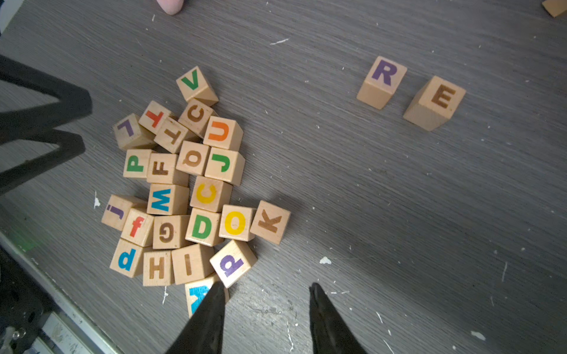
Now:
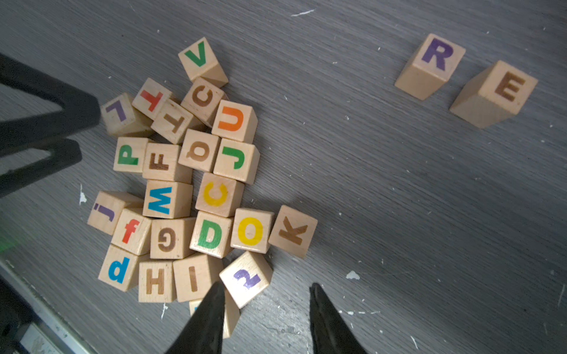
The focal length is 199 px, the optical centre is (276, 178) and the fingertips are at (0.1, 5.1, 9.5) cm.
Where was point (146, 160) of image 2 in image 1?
[150, 167]
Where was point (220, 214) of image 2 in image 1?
[210, 210]
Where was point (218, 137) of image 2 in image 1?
[208, 146]
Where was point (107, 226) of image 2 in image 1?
[117, 223]
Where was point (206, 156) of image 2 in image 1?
[199, 162]
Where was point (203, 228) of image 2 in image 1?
[196, 222]
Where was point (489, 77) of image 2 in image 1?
[426, 89]
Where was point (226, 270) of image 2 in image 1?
[215, 256]
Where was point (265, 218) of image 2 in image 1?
[247, 211]
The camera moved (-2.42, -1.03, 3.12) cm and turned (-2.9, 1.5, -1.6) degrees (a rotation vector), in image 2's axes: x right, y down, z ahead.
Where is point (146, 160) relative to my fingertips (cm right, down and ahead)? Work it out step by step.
In image 1: (150, 167)
Lens distortion: small
Without the rotation = (150, 167) rotated by (2.9, -1.5, 1.6) degrees = (142, 153)
Parallax in y = 153 − 160 = -7 px, too small to triangulate
Depth by eye ≈ 17.2 cm
Right of the camera = (x − centre x) × depth ÷ focal length = (146 − 276) × 17.2 ÷ 199 = -11.2 cm
Down from the camera = (y − centre y) × depth ÷ focal length = (160 − 178) × 17.2 ÷ 199 = -1.6 cm
Offset = (right, down, depth) − fingertips = (-11.2, -1.6, 17.2) − (0.1, 5.1, 9.5) = (-11.3, -6.7, 7.7) cm
Between the fingers? no
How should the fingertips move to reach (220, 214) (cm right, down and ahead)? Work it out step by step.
In image 1: (210, 210)
Lens distortion: small
Without the rotation = (210, 210) rotated by (2.9, -1.5, 1.6) degrees = (204, 198)
Parallax in x = 204 − 220 = -16 px
Pixels from centre = 204 − 276 = -72 px
Depth = (focal length × move right − pixels from centre × move ahead) ÷ parallax = (199 × (-2.42) − (-72) × 3.12) ÷ (-16) = (-481.58 − (-224.64)) ÷ (-16) = -256.94 ÷ (-16) = 16.1 cm
Right of the camera = (x − centre x) × depth ÷ focal length = (220 − 276) × 16.1 ÷ 199 = -4.5 cm
Down from the camera = (y − centre y) × depth ÷ focal length = (214 − 178) × 16.1 ÷ 199 = 2.9 cm
Offset = (right, down, depth) − fingertips = (-4.5, 2.9, 16.1) − (0.1, 5.1, 9.5) = (-4.6, -2.2, 6.6) cm
Between the fingers? no
